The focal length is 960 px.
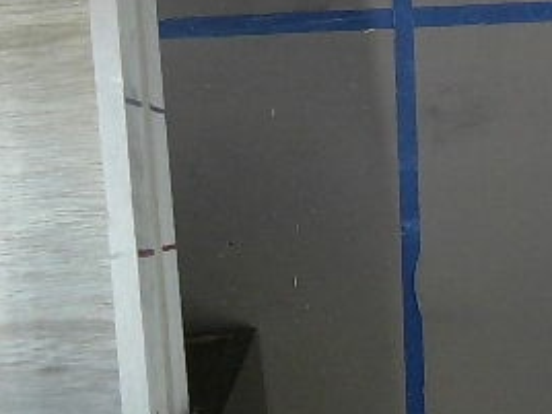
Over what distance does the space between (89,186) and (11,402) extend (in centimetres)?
8.9

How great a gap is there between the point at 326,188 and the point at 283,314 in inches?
2.73

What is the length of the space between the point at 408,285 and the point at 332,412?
79 mm

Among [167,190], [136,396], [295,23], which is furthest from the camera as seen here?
[295,23]

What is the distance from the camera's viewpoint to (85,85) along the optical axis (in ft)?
1.232

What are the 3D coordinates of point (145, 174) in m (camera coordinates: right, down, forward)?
(-0.046, -0.012, 0.347)

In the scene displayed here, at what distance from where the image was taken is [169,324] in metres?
0.364

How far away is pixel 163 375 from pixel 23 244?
0.080 meters

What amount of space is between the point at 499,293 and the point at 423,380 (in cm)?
6.1

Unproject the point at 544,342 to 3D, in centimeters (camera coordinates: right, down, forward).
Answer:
(14.0, 7.1, 48.5)

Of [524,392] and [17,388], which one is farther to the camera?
[524,392]

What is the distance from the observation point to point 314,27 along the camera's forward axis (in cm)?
47.4

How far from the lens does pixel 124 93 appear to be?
0.327 meters

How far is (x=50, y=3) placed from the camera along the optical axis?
375mm

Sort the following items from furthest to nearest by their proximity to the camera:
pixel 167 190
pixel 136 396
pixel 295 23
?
1. pixel 295 23
2. pixel 167 190
3. pixel 136 396

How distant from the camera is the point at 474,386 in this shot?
0.492m

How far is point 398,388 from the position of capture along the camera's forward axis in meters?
0.496

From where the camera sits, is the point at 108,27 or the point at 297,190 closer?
the point at 108,27

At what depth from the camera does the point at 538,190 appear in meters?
0.474

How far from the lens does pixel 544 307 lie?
48.2 centimetres

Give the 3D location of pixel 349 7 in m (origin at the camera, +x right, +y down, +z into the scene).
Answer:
(0.036, -0.098, 0.470)

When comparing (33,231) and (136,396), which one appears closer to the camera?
(136,396)

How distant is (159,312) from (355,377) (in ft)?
0.580
